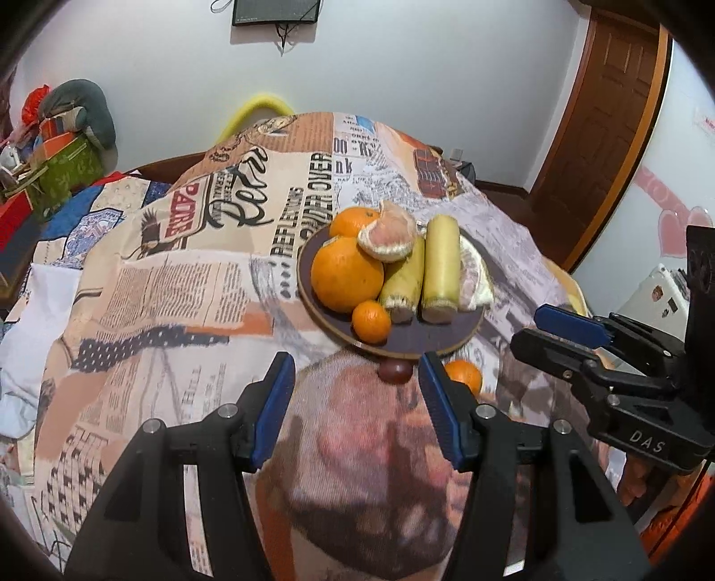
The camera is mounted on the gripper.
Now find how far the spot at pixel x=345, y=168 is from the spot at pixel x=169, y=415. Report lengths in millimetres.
488 millimetres
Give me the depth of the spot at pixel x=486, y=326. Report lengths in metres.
0.254 metres
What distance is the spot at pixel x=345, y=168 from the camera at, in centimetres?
49.5 centimetres
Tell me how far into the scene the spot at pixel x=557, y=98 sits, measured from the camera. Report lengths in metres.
1.355 metres
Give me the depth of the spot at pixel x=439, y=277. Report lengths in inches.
9.7 inches
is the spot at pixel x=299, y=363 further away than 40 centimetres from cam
no
